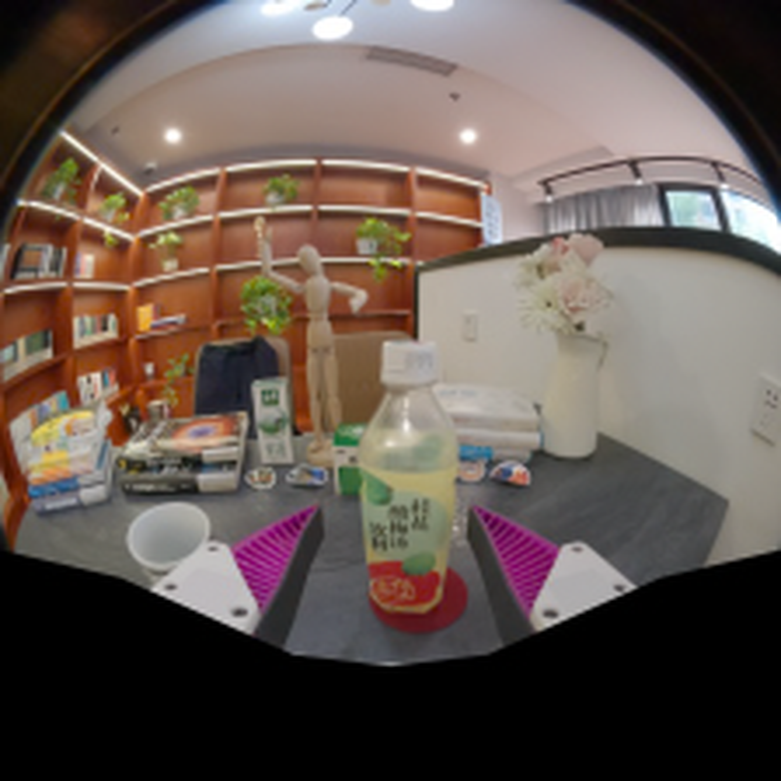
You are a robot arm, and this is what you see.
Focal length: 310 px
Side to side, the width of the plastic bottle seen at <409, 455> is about 2 inches.
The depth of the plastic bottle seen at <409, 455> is 6 inches.
